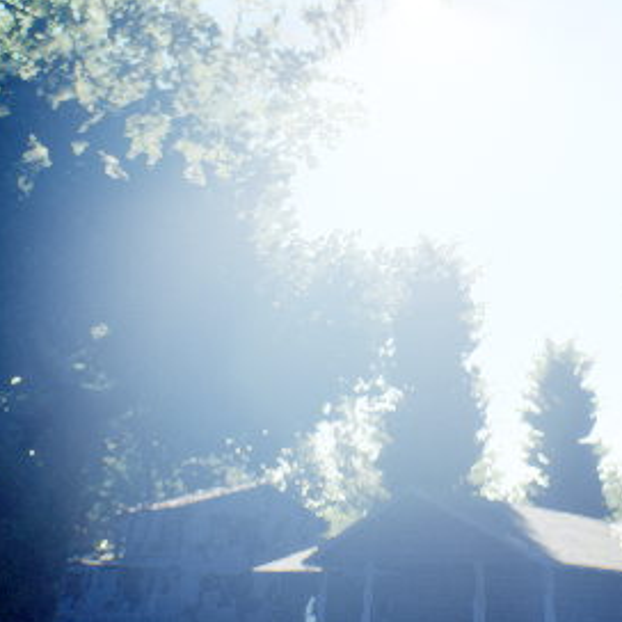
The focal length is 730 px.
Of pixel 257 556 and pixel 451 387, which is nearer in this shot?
pixel 451 387

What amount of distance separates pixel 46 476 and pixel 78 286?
7.37m

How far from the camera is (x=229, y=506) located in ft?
172

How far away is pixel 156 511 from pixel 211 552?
5.53 metres

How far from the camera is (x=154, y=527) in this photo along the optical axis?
2130 inches

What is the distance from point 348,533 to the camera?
87.7ft

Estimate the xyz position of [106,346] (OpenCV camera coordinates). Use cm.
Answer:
(-1128, 157, 4481)

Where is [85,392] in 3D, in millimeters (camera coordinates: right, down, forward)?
(-10819, 3598, 39605)

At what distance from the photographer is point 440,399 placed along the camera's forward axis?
34.6 meters

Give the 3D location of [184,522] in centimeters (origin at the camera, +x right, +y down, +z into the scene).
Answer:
(-751, 1280, 5085)

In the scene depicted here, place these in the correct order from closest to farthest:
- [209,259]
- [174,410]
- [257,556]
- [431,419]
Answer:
[209,259]
[431,419]
[174,410]
[257,556]

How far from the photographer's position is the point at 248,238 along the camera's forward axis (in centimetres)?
3842

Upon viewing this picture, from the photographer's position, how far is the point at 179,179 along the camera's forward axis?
31.3 meters

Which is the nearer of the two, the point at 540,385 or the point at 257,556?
the point at 540,385

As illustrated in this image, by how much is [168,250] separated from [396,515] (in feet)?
44.6

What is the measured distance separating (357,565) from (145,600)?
26.8 metres

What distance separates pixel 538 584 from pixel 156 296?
18.0 m

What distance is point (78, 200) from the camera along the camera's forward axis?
3206 centimetres

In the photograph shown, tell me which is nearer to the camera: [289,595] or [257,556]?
[289,595]

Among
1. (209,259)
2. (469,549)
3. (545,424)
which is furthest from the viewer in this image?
(545,424)

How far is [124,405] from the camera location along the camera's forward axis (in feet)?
124

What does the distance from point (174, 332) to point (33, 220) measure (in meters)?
8.30

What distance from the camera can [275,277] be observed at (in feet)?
122
